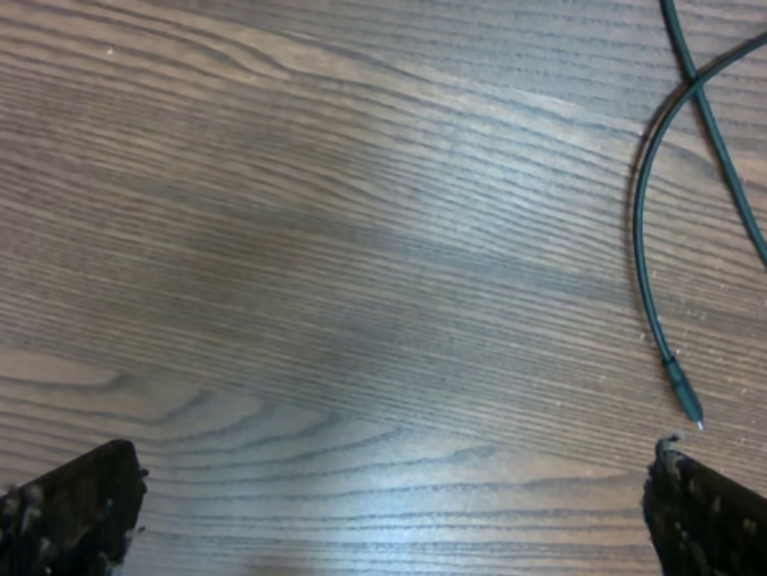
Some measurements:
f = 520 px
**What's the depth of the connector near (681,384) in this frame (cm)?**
24.7

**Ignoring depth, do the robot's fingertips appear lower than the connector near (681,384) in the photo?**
yes

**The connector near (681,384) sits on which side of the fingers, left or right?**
right

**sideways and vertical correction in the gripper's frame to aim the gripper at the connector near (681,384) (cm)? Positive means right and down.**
[13.6, 7.8]

